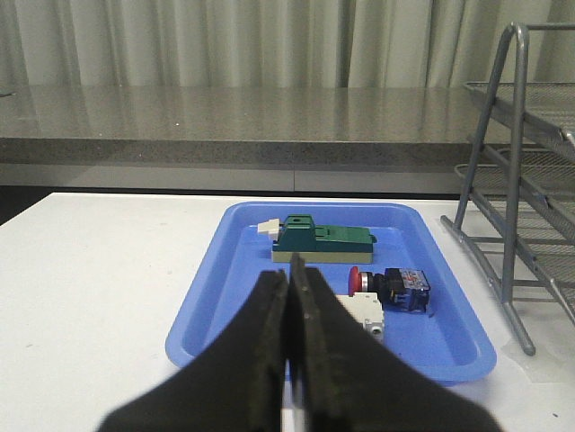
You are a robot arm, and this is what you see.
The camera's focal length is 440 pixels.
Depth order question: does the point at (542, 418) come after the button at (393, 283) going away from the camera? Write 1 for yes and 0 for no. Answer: 0
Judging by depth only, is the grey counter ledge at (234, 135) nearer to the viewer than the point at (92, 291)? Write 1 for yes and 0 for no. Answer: 0
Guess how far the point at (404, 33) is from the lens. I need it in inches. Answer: 43.6 in
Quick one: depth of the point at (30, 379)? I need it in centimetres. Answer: 36.1 cm
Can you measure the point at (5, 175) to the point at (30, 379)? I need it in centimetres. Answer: 50.9 cm
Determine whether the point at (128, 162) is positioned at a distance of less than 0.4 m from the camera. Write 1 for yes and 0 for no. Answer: 0
